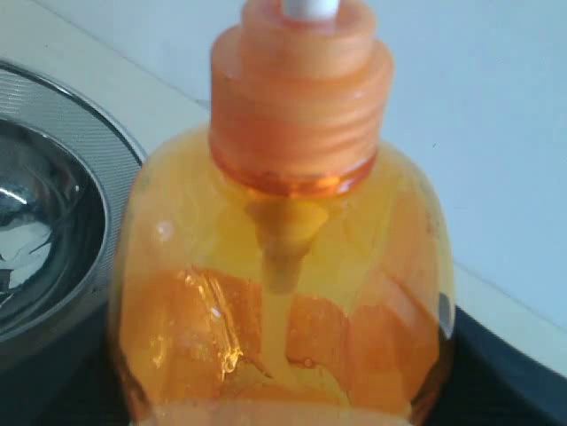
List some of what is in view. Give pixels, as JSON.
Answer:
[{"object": "bottle", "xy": [283, 293]}]

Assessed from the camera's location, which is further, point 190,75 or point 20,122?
point 190,75

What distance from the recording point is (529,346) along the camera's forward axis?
0.424m

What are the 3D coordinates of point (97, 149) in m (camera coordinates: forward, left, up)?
(0.260, 0.110, 0.026)

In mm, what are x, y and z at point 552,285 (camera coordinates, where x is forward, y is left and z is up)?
(460, -281, -96)

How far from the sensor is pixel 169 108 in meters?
0.423

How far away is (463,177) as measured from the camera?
0.413 m

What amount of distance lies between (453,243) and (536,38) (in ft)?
0.712

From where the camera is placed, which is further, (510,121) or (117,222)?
(510,121)

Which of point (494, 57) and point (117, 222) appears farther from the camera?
point (494, 57)

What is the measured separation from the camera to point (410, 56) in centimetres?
36.1

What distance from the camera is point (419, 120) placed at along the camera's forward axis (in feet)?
1.287

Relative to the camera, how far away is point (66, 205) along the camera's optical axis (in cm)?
24.8

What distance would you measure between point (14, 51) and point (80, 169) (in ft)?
0.660

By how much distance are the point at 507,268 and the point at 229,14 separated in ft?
1.234

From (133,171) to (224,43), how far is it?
185 millimetres

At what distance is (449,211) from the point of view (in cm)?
44.2

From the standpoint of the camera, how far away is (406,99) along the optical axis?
385mm
